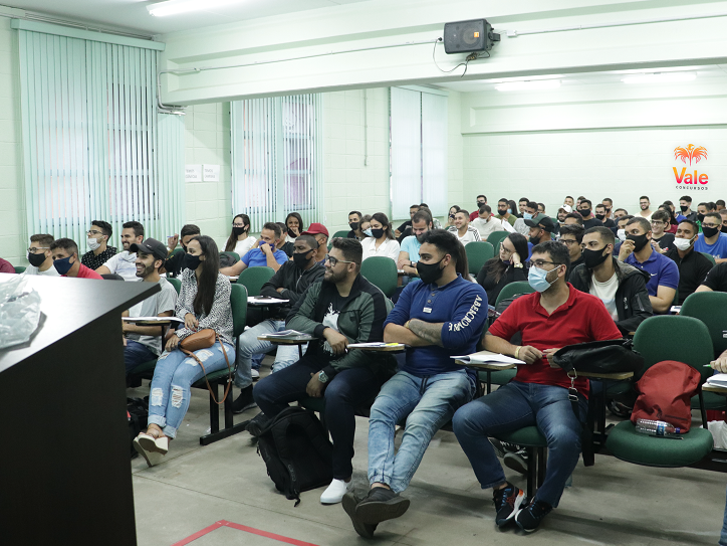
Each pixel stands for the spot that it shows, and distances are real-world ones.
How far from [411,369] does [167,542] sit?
147cm

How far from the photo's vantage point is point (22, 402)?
58.1 inches

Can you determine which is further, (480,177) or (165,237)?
(480,177)

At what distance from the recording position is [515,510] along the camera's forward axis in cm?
346

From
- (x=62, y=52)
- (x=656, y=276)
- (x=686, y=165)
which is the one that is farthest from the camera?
(x=686, y=165)

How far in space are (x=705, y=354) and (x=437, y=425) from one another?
57.1 inches

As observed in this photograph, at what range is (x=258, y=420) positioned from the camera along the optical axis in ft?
13.7

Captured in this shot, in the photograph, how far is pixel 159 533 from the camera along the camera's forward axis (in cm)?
351

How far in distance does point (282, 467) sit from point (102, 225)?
172 inches

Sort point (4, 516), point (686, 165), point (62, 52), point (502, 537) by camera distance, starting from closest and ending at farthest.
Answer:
point (4, 516)
point (502, 537)
point (62, 52)
point (686, 165)

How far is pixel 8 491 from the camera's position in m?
1.45

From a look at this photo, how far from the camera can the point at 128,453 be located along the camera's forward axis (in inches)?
71.1

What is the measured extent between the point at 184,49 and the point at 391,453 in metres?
7.17

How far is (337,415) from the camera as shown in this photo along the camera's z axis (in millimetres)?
3849

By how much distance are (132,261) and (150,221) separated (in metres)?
2.73

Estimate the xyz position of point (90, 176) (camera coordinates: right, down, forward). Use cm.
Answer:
(-314, -111, 855)

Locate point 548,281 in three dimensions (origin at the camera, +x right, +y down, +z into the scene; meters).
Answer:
(0.96, 0.04, 3.80)

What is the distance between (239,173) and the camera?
10.5m

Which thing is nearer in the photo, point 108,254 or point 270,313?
point 270,313

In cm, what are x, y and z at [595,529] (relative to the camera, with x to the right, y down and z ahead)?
(109, 120, 344)

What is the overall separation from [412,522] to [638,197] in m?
13.1

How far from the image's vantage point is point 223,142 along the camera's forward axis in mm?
10353

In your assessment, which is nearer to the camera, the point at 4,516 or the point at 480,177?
the point at 4,516
